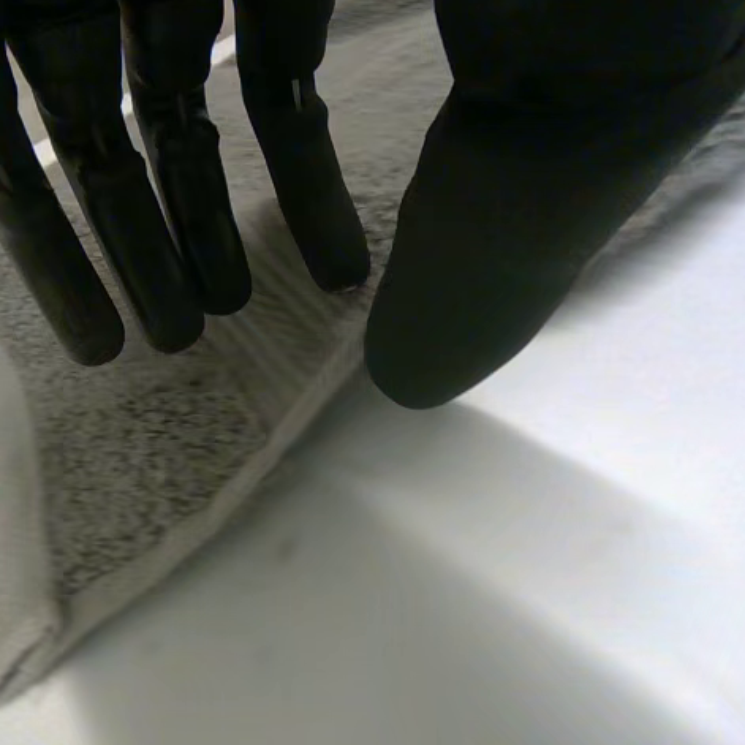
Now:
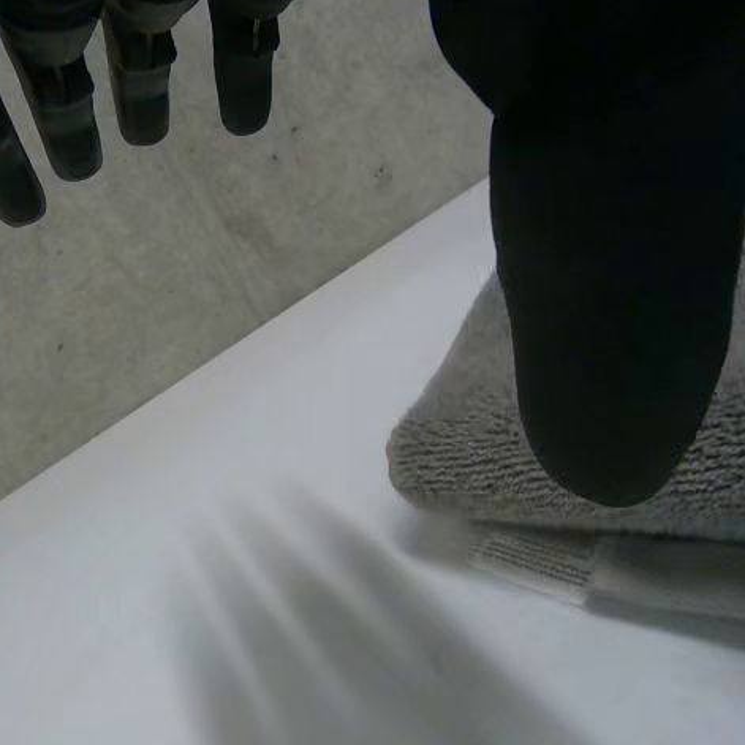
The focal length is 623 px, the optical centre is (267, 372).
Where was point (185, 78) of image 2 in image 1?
out of view
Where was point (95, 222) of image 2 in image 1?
out of view
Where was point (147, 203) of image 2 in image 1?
out of view
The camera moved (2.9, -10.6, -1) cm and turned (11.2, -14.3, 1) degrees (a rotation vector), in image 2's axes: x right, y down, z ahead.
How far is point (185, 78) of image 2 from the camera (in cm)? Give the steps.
Same point in image 1: out of view, so can't triangulate
Depth: about 64.9 cm
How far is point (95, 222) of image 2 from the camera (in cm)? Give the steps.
Same point in image 1: out of view, so can't triangulate
Depth: about 63.9 cm
